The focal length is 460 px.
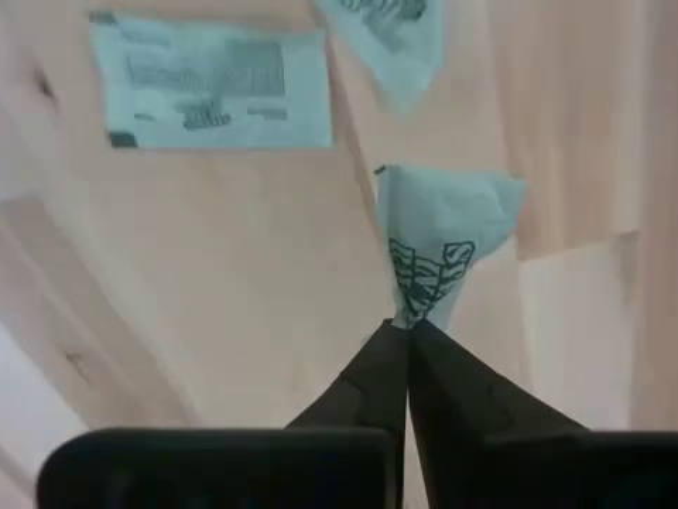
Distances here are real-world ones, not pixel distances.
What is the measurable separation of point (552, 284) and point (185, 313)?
129 mm

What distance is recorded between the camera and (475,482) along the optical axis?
0.194ft

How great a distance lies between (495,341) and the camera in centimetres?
17.0

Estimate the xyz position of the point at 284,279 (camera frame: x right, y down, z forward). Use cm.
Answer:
(-1.8, 0.8, 15.3)

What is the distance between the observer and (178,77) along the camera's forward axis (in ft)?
0.399

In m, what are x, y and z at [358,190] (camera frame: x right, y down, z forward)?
(0.006, -0.020, 0.140)

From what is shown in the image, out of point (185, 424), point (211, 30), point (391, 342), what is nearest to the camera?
point (391, 342)

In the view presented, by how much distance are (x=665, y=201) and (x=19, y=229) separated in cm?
20.5

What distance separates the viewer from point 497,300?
16.1 cm

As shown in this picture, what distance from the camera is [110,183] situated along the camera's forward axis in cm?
13.5

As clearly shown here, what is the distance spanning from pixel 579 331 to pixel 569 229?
46mm

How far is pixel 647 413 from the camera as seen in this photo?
194 millimetres

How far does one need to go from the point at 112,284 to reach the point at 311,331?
0.067 meters

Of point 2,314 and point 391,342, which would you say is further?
point 2,314

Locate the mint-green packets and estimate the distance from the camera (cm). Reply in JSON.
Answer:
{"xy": [213, 82], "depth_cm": 12.3}

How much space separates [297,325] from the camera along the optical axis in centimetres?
16.2

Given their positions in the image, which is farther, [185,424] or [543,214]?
[185,424]

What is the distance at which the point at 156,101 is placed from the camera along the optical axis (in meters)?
0.124
